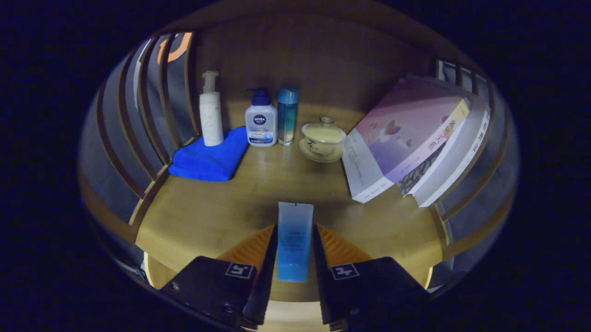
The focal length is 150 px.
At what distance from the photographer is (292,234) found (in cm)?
12.6

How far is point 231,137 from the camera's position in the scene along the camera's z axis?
289 millimetres

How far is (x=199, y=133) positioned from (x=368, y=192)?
0.382 m

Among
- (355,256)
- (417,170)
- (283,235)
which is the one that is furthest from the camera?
(417,170)

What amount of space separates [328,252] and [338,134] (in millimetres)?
214

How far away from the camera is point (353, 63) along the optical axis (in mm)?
192

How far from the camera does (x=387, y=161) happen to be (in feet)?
0.566

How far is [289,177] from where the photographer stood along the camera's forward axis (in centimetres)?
24.2

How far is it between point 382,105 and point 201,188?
0.358 meters

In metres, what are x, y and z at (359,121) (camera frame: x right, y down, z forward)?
(0.129, -0.116, 0.289)

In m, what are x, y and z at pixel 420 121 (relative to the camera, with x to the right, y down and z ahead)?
(0.155, -0.068, 0.132)

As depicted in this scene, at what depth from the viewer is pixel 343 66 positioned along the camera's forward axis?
0.656ft

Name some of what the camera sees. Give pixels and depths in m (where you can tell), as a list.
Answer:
- wooden countertop (208,216): 0.165 m
- wooden back panel (314,55)
- dark blue pump (261,97): 0.224 m
- blue tube (294,240): 0.124 m
- slim blue bottle (286,115): 0.262 m
- folded blue cloth (209,157): 0.229 m

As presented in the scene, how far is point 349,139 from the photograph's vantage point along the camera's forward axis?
283 mm

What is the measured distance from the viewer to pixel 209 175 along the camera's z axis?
212mm

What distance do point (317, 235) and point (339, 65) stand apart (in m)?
0.301

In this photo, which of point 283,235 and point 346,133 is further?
point 346,133
